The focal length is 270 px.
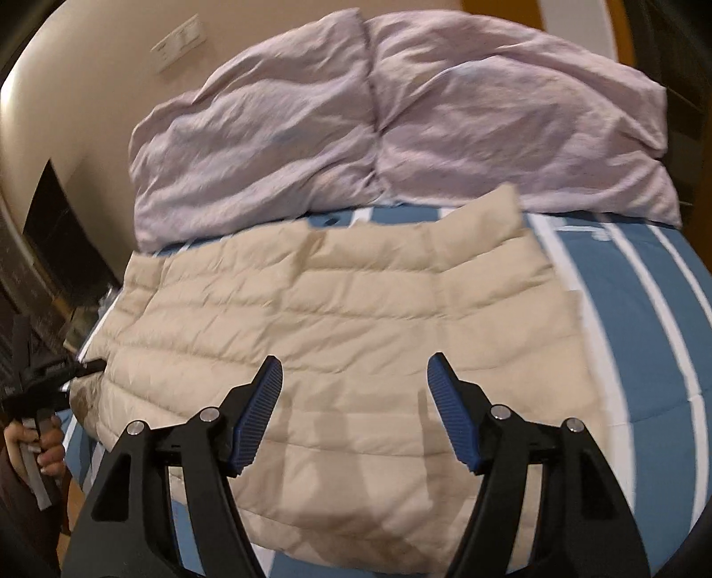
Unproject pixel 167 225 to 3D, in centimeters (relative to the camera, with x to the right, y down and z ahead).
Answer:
(-41.0, -13.9, 48.9)

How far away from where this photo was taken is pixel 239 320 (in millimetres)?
190

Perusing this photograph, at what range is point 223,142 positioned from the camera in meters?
0.40

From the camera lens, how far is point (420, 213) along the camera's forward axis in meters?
0.37

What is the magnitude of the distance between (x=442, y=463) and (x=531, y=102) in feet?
1.30

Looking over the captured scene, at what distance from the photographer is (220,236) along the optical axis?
19.01 inches

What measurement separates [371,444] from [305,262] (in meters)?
0.14

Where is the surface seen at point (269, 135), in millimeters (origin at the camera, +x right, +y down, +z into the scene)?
(-137, -246, 376)

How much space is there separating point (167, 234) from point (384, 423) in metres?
0.59

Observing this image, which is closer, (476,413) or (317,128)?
(476,413)

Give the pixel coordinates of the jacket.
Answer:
[356,320]

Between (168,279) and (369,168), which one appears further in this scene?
(369,168)

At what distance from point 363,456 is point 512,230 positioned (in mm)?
184

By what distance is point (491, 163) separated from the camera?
1.026 ft

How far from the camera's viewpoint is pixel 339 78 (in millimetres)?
337

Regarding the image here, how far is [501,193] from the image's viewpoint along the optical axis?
18.9 cm

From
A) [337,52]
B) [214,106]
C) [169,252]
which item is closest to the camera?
[337,52]

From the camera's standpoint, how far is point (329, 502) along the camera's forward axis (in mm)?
119
